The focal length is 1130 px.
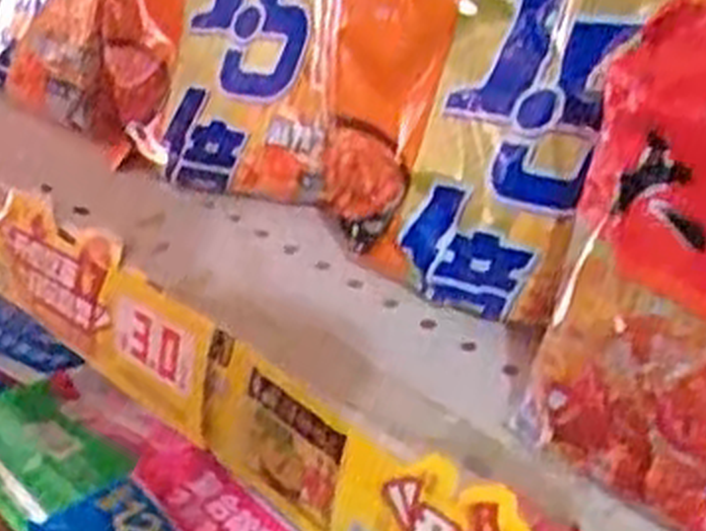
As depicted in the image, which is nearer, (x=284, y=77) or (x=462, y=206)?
(x=462, y=206)

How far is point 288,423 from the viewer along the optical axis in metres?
0.383

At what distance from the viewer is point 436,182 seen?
1.272ft

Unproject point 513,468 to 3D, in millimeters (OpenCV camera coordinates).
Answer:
(45, 58, 337)

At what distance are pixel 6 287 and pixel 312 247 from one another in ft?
0.584

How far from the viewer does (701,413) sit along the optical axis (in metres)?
0.300

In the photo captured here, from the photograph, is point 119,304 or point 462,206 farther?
point 119,304

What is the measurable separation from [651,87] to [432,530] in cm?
14.1

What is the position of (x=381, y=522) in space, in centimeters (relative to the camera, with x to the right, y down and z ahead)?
(0.8, 7.8, 35.7)

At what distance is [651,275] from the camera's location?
305mm

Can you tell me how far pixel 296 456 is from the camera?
0.382 m

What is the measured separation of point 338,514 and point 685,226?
0.146 m

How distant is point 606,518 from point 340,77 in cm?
18.1

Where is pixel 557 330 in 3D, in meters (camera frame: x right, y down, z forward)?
(0.057, 0.018, 0.330)

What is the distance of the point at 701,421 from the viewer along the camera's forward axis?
11.84 inches

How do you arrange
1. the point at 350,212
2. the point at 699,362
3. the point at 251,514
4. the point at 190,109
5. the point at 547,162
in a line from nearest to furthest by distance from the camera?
1. the point at 699,362
2. the point at 547,162
3. the point at 350,212
4. the point at 190,109
5. the point at 251,514

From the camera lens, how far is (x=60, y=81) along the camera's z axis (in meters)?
0.527

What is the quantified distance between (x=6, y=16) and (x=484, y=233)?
11.95 inches

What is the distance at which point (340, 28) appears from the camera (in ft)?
1.369

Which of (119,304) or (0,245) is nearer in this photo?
(119,304)

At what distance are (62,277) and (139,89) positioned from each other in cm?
9.0

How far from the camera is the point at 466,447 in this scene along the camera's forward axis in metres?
0.352

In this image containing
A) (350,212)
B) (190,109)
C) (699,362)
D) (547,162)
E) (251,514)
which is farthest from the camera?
(251,514)
